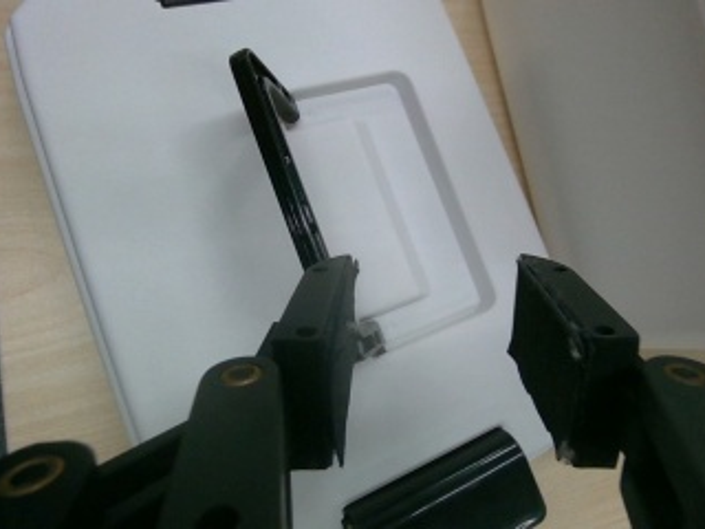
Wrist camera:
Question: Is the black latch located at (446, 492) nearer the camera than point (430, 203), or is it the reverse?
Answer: the black latch located at (446, 492)

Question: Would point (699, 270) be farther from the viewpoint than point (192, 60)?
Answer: no

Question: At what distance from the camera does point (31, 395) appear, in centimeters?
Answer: approximately 17.8 cm

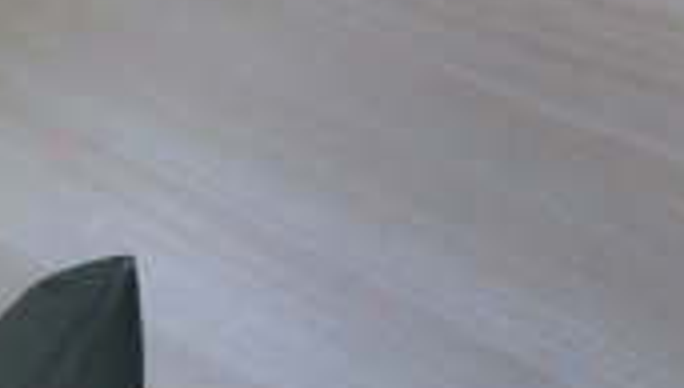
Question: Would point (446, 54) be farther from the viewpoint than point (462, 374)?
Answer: yes

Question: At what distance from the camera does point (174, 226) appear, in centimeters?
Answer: approximately 17.7 cm

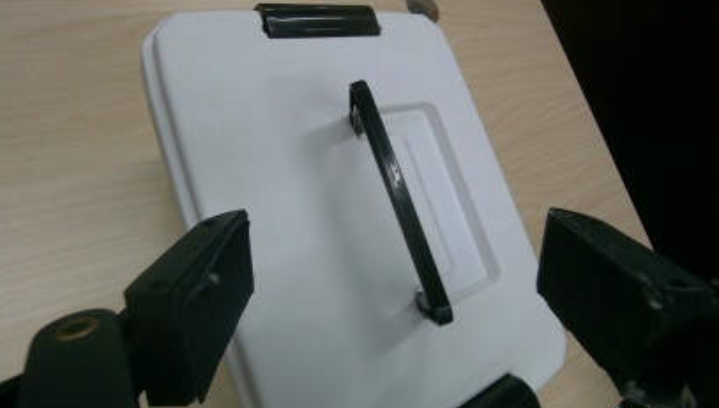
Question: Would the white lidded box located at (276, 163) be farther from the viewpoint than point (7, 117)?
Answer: no

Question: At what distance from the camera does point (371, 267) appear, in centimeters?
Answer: approximately 17.8 cm

